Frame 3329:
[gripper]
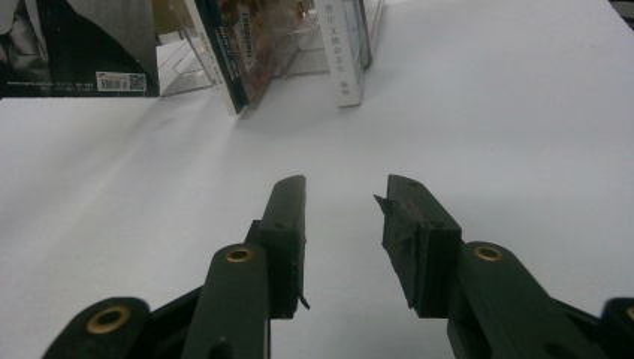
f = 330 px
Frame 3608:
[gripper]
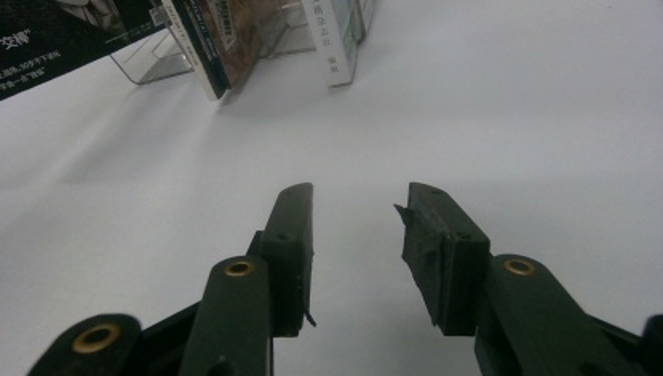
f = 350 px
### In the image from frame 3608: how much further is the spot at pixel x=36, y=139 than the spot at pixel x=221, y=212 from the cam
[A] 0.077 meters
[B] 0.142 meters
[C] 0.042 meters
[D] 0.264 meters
B

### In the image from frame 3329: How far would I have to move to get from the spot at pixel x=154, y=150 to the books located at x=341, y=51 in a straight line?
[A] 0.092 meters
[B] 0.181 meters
B

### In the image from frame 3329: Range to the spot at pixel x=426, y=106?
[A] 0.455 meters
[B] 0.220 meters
B

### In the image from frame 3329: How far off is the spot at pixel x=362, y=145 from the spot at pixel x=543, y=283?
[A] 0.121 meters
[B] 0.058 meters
A

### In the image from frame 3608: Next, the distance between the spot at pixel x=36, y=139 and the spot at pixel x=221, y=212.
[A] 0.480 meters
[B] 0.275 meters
B

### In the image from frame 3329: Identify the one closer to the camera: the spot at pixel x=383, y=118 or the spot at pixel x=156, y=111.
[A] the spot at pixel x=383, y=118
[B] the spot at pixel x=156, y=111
A

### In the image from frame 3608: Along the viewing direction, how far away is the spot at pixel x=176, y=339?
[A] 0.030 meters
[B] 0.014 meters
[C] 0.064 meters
C

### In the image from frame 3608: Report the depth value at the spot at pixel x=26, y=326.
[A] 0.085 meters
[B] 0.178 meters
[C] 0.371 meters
B

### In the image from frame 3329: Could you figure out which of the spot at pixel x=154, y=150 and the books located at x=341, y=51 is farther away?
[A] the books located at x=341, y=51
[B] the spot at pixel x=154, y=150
B

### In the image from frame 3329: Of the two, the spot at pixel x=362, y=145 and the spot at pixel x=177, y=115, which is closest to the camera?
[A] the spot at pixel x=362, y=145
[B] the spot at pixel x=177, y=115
A

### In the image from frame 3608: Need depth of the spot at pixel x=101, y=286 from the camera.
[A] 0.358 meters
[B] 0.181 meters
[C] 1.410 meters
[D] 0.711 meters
B

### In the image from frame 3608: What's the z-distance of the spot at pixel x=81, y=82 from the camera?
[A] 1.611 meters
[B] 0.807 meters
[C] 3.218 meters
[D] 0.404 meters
D

